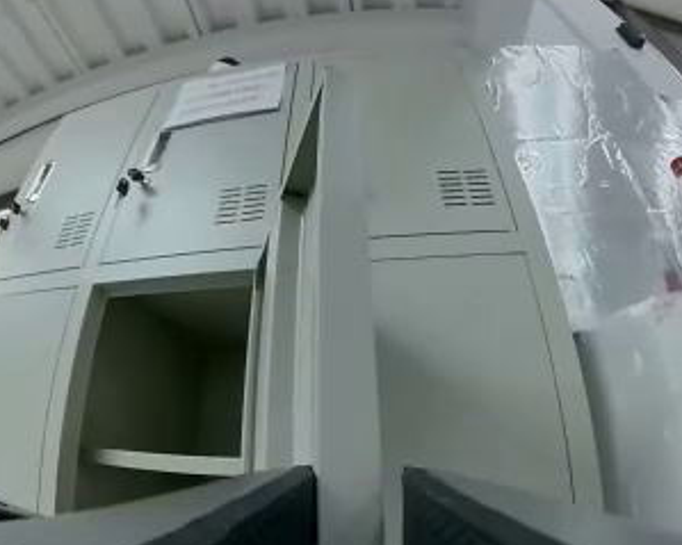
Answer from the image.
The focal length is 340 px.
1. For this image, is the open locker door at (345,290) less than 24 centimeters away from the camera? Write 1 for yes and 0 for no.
1
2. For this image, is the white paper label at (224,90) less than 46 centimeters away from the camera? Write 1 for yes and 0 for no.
0
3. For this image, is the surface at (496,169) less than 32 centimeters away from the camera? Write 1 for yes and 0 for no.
0
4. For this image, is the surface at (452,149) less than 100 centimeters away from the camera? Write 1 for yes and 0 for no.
1
